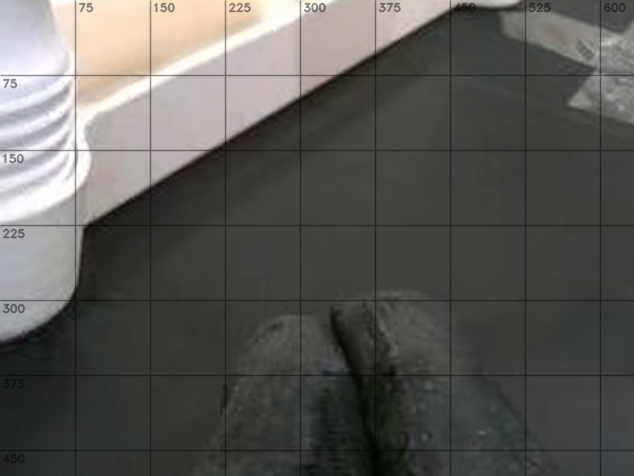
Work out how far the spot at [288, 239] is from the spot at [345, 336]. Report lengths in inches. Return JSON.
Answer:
{"result_in": 6.9}
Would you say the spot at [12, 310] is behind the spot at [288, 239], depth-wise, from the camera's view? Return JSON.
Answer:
{"result": false}
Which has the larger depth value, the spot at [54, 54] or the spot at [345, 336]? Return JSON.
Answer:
{"result": "spot at [54, 54]"}
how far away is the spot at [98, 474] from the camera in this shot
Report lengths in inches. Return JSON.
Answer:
{"result_in": 7.0}
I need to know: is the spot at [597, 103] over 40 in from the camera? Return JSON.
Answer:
{"result": false}
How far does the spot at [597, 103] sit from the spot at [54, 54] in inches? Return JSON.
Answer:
{"result_in": 11.1}
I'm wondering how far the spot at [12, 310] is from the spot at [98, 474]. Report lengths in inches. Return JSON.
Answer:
{"result_in": 1.6}
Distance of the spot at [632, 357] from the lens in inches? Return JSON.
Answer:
{"result_in": 9.8}
